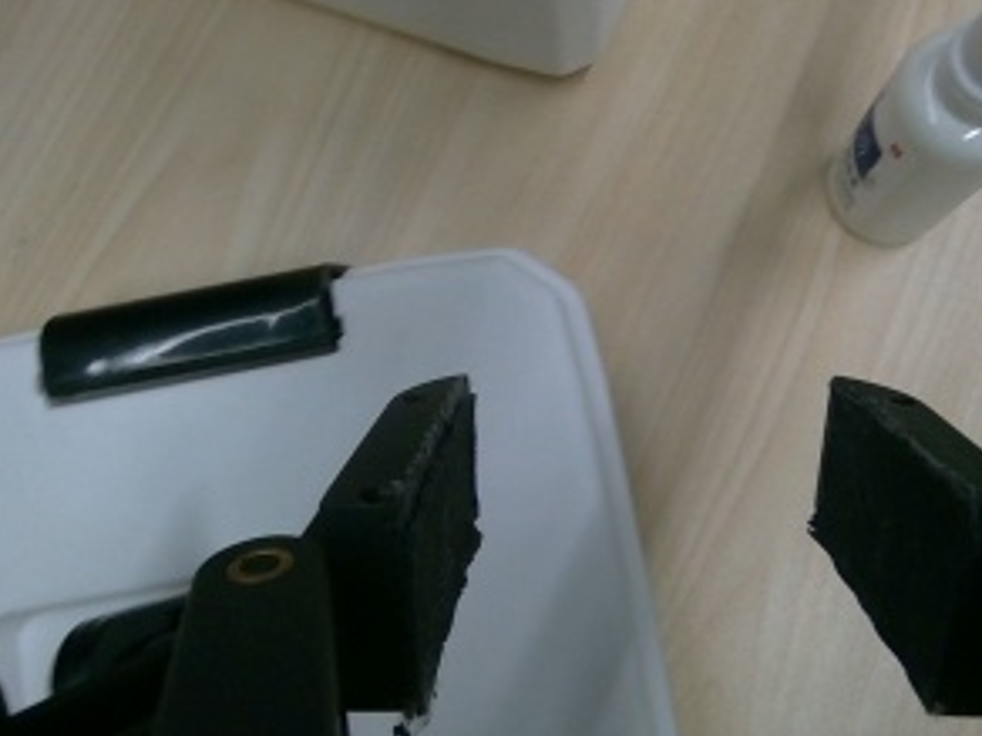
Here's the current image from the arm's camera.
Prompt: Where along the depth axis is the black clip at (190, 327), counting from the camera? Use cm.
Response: 16.4 cm.

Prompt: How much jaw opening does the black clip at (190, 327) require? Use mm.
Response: 19 mm.

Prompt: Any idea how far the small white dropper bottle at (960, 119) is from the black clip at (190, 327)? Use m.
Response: 0.167 m.

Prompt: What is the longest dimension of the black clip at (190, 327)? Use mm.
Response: 67 mm.

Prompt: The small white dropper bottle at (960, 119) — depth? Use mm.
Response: 138 mm.

